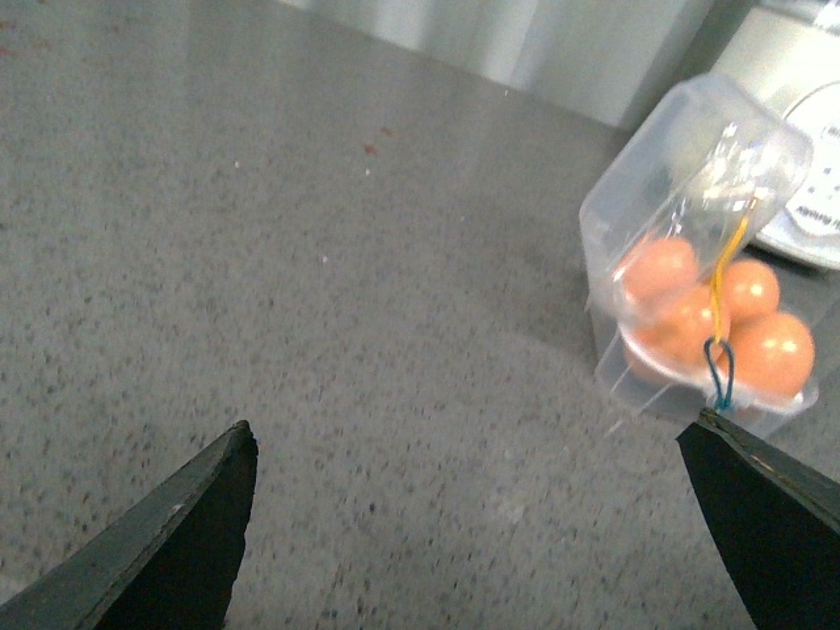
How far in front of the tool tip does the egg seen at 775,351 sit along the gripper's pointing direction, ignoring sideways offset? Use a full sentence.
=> Along the gripper's pointing direction, the egg seen at 775,351 lies ahead of the fingertips by 0.116 meters.
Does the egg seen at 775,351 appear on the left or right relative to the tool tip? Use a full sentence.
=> Relative to the gripper, the egg seen at 775,351 is on the right.
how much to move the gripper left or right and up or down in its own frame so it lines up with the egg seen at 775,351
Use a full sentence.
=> Aligning the claw with the egg seen at 775,351 in gripper coordinates takes 0.149 meters to the right and 0.057 meters down.
